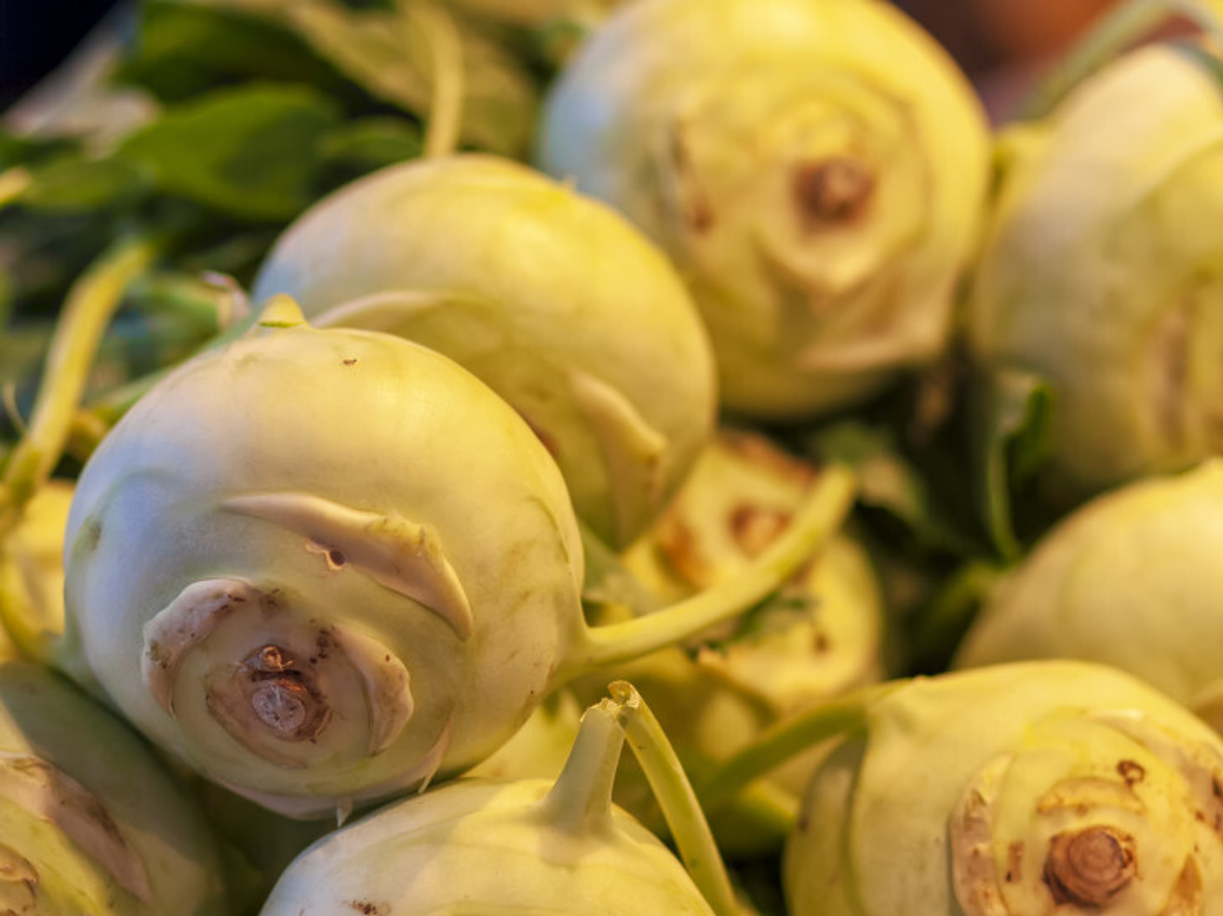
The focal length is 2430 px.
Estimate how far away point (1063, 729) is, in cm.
44.1
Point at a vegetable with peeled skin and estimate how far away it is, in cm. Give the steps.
Location: (347, 566)
Endpoints: (69, 560), (810, 555)
Span in pixels = sqrt((810 - 69)^2 + (560 - 555)^2) = 741 px
Real span ≈ 12.2 cm
Distance from the camera = focal length * real span / span in pixels = 2430 * 12.2 / 741 = 40.0 cm
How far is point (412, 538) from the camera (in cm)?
39.2
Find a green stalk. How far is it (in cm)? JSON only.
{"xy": [707, 864], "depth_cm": 43.3}
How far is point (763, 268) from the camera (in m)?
0.530
